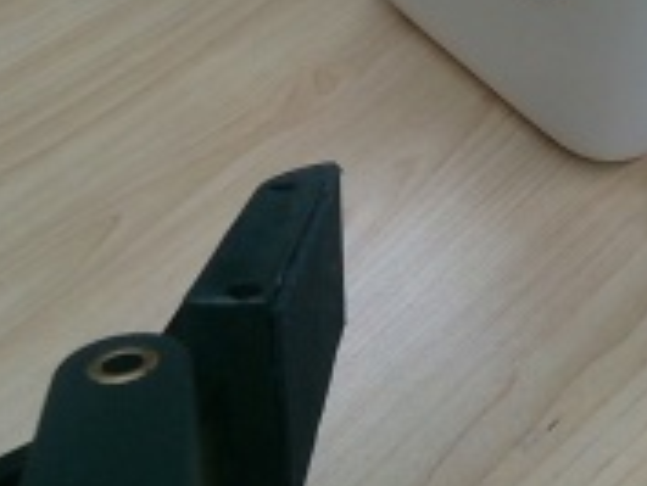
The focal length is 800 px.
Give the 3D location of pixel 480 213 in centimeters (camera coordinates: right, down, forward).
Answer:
(6.4, -1.2, 31.6)

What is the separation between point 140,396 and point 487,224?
259 mm

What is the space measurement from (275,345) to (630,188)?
272 millimetres

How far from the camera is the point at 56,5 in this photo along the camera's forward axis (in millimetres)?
394

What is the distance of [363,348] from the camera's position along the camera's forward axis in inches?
11.62

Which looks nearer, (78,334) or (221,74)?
(78,334)

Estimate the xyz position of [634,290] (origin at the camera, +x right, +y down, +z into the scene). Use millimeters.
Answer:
(119, 19, 292)

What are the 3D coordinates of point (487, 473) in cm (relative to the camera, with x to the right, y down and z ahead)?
(5.6, 7.8, 26.9)

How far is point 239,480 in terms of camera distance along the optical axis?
8.3cm

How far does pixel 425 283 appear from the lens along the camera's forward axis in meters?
0.304

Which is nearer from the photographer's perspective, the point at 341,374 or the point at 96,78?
the point at 341,374

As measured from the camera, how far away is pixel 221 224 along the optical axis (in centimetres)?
32.7

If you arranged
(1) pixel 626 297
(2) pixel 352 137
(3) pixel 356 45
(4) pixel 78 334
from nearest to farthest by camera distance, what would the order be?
(1) pixel 626 297, (4) pixel 78 334, (2) pixel 352 137, (3) pixel 356 45

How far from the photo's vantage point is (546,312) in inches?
11.52

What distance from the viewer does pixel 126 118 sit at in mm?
357

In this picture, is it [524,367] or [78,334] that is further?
[78,334]

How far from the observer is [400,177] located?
12.91 inches

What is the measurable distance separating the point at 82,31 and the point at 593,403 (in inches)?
11.12

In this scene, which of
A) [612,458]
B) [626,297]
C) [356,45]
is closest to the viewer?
[612,458]

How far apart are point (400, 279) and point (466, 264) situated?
26mm

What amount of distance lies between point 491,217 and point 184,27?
17.4cm

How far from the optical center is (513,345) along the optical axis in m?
0.288

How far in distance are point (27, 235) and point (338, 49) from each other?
6.01 inches
